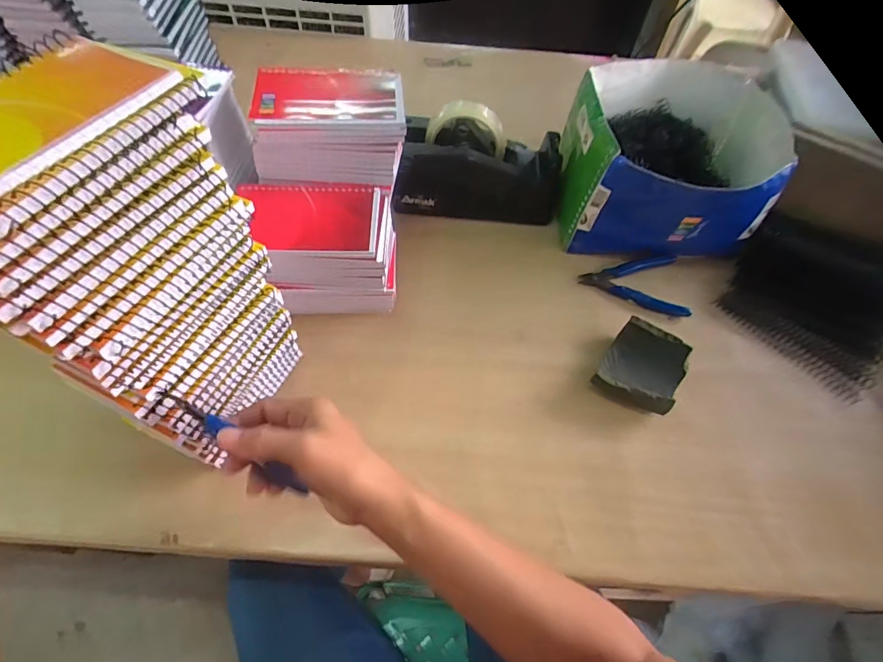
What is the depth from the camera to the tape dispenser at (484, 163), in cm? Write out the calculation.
Edge pixels: (399, 162), (562, 162)
True size across the line of sight: about 20.4 cm
Size in the image = 562 - 399 = 163 px
Focal length: about 450 px
Depth = focal length * true size / size in the image = 450 * 20.4 / 163 = 56.3 cm
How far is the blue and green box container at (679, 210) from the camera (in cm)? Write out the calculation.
Edge pixels: (560, 153), (796, 153)
True size across the line of sight: about 29.2 cm
Size in the image = 796 - 560 = 236 px
Depth = focal length * true size / size in the image = 450 * 29.2 / 236 = 55.7 cm
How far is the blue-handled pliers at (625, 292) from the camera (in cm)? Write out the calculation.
Edge pixels: (577, 277), (691, 314)
True size across the line of sight: about 13.9 cm
Size in the image = sqrt((691 - 577)^2 + (314 - 277)^2) = 120 px
Depth = focal length * true size / size in the image = 450 * 13.9 / 120 = 52.1 cm
